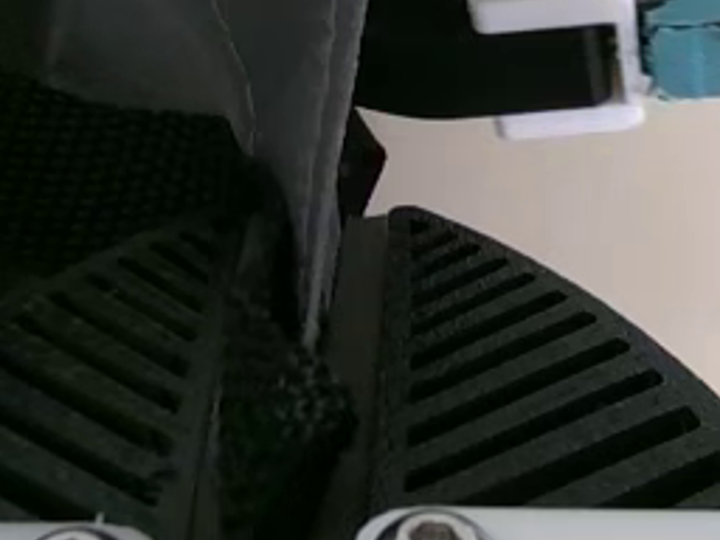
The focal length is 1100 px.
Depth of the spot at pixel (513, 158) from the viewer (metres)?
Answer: 0.372 metres
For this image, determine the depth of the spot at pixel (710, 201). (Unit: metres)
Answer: 0.404 metres
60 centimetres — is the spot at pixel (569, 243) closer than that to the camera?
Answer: Yes
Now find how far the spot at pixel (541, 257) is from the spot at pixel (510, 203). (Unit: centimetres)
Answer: 2.1 centimetres
